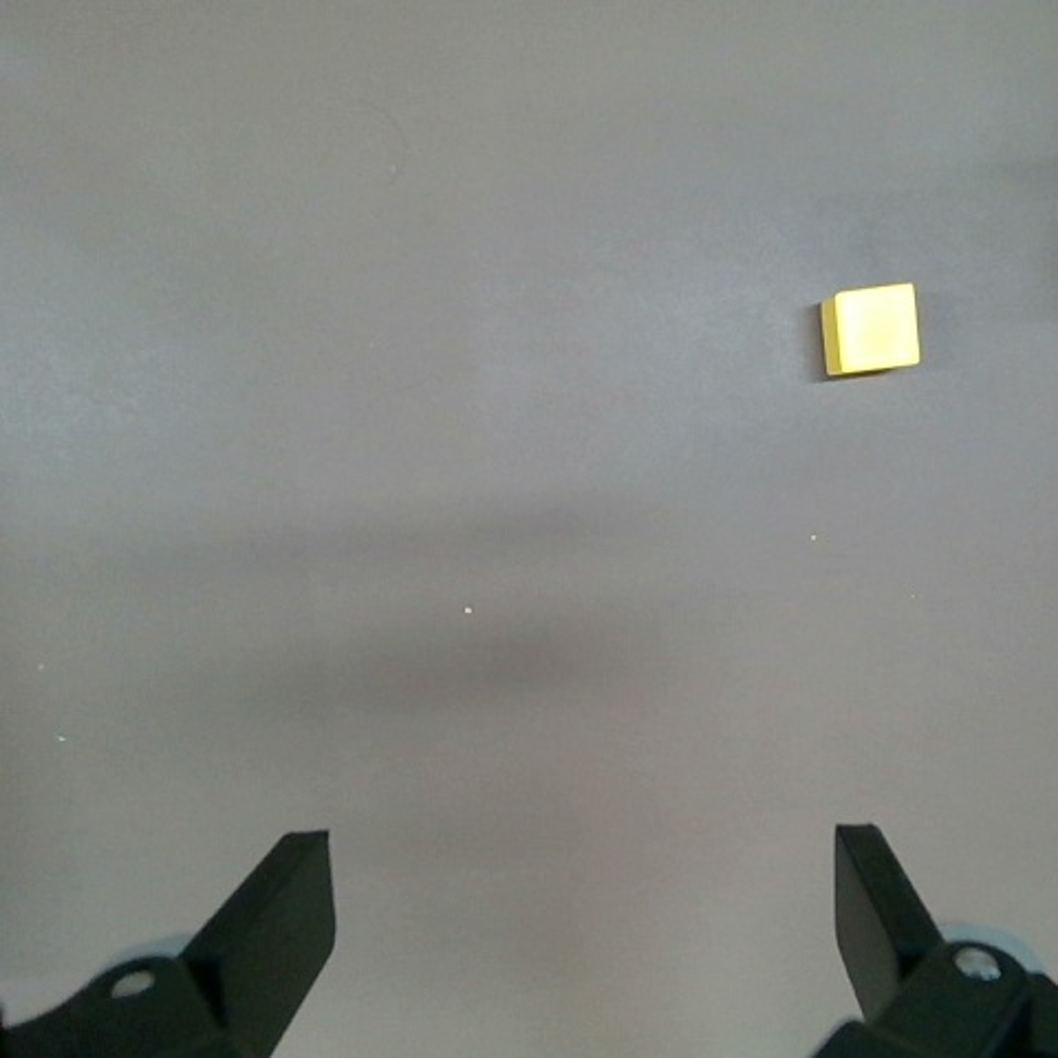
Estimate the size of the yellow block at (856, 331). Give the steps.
Physical size ≈ 5.5 cm
Edges: (825, 335), (914, 324)
Size in the image = √((914 - 825)² + (335 - 324)²) = 90 px
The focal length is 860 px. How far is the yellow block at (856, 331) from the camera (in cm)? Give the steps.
Depth = focal length · physical size / size in the image = 860 · 5.5 / 90 = 52.6 cm
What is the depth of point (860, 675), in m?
0.606
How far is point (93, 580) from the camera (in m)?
0.600
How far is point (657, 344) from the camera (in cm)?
57.3
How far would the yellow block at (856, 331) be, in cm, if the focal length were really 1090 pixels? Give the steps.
Depth = focal length · physical size / size in the image = 1090 · 5.5 / 90 = 66.6 cm
